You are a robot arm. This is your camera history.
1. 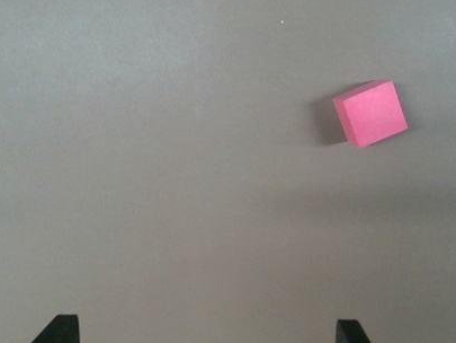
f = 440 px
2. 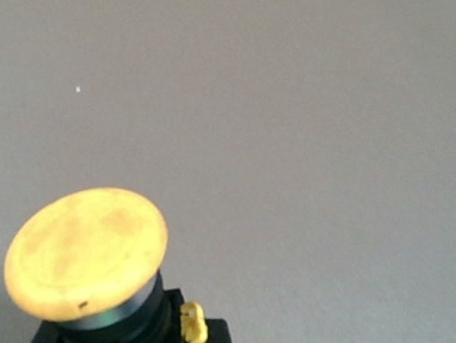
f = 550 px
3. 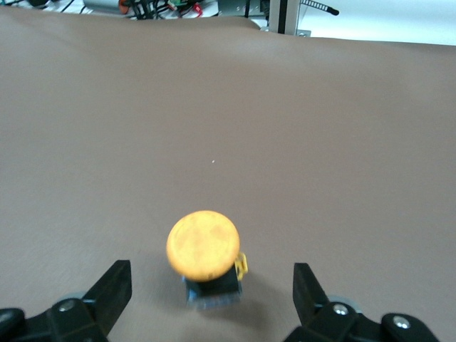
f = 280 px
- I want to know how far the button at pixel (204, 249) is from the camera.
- approx. 0.138 meters
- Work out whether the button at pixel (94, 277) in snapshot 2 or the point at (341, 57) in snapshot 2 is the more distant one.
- the point at (341, 57) in snapshot 2
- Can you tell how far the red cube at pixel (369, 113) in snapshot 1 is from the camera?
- approx. 0.491 meters
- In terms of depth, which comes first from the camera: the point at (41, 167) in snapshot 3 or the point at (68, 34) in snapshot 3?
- the point at (41, 167) in snapshot 3
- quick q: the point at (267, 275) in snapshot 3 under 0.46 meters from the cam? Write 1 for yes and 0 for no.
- 1
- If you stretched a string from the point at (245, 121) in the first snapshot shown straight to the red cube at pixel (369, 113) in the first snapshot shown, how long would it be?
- approx. 0.154 meters
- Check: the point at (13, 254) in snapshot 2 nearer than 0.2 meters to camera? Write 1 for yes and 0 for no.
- 1
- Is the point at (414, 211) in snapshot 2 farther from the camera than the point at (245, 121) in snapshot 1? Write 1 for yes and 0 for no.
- 0
